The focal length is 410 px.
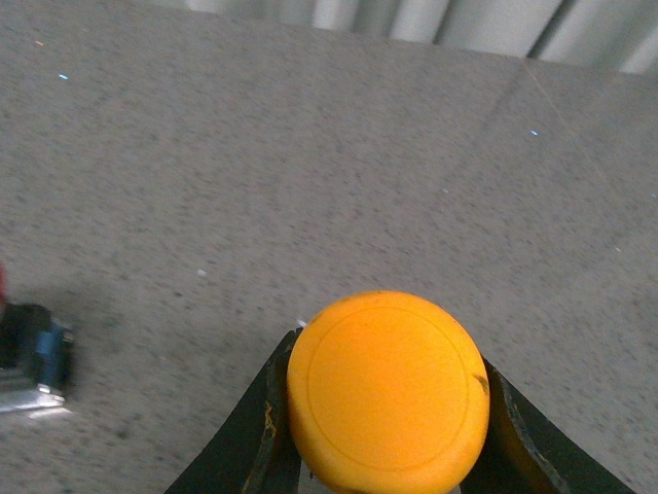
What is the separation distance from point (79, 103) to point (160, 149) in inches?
2.64

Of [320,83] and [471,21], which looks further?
[471,21]

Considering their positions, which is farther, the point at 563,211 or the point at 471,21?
the point at 471,21

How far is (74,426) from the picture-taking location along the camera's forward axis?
0.159 metres

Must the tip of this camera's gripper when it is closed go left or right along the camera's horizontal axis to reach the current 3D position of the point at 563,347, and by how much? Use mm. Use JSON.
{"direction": "right", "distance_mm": 128}

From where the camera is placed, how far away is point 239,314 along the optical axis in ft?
0.663

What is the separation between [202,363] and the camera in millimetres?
183

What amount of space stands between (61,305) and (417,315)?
171mm

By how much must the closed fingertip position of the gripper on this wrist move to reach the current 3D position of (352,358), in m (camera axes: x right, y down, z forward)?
(-0.005, -0.002, -0.026)

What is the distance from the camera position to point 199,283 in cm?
20.7

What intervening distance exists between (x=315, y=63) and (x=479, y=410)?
0.348 metres

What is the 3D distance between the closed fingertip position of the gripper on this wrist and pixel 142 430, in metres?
0.115

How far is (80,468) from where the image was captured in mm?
152

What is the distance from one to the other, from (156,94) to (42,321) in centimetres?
19.6

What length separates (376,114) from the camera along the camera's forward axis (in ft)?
1.088

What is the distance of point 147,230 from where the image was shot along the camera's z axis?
21.7 centimetres

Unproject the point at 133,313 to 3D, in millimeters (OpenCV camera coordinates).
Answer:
(-90, 28, 189)

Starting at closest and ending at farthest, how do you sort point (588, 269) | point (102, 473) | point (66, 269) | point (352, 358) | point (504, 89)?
point (352, 358) < point (102, 473) < point (66, 269) < point (588, 269) < point (504, 89)

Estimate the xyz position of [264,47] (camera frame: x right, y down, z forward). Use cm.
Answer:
(-5.5, -17.8, 35.4)

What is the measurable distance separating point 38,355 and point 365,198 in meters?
0.194

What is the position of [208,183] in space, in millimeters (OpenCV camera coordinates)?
(-72, -42, 247)

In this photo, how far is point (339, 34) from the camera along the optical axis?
39.9 centimetres

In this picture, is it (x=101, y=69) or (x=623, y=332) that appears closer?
(x=623, y=332)

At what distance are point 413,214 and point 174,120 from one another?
0.562ft

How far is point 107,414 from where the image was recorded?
0.539 ft

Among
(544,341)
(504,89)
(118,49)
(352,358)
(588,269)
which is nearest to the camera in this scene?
(352,358)

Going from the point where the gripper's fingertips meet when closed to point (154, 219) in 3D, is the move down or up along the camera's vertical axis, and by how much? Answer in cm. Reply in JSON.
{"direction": "up", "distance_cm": 3.9}
